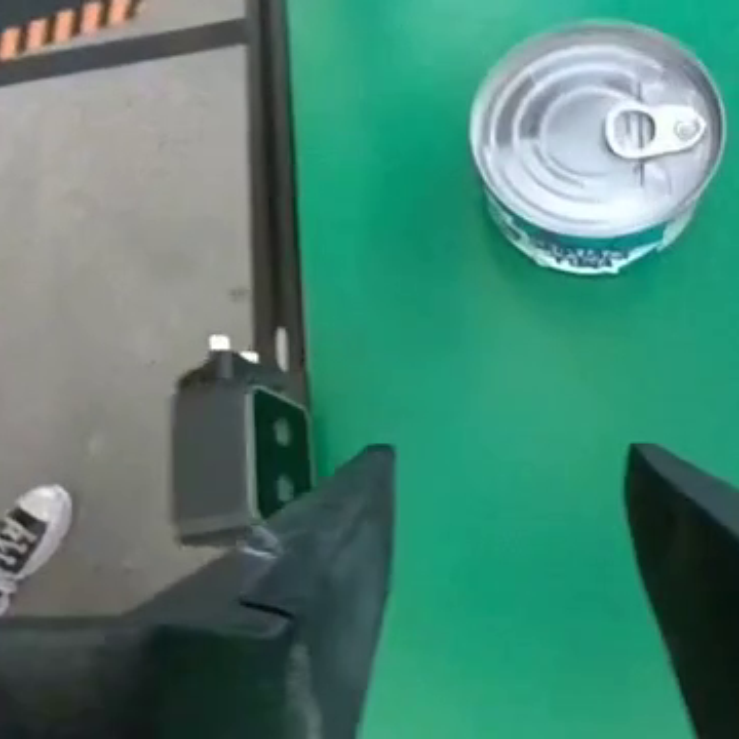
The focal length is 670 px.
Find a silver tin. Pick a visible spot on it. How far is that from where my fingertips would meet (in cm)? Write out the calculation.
Where the fingertips would meet: at (529, 484), depth ≈ 10.9 cm
Silver tin: at (596, 111), depth ≈ 23.4 cm
Ahead = object depth - fingertip depth = 23.4 - 10.9 = 12.5 cm
Right of the fingertips ≈ 3.6 cm
Down from the fingertips ≈ -10.9 cm
Distance = √(ahead² + right² + down²) = √(12.5² + 3.6² + (-10.9)²) = 17.0 cm
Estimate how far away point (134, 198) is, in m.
1.296
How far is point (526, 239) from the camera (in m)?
0.247
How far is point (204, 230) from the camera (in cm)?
125.2
